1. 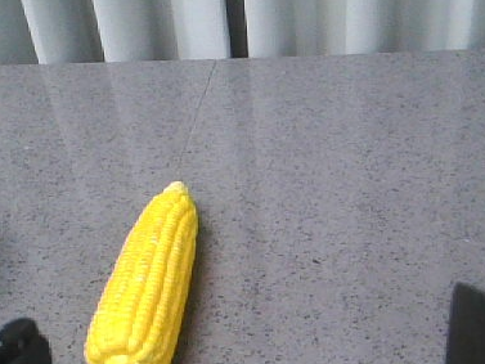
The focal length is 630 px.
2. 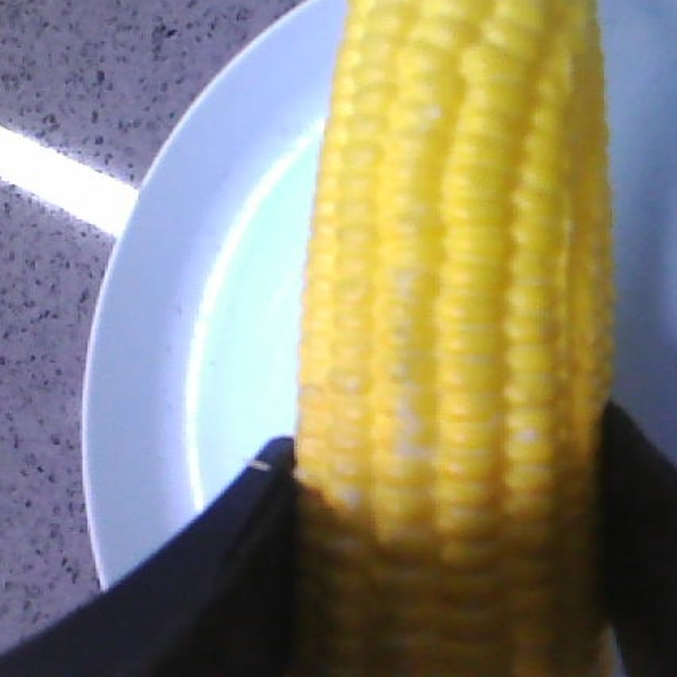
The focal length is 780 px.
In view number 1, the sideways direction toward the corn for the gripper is left.
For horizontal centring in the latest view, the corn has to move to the left.
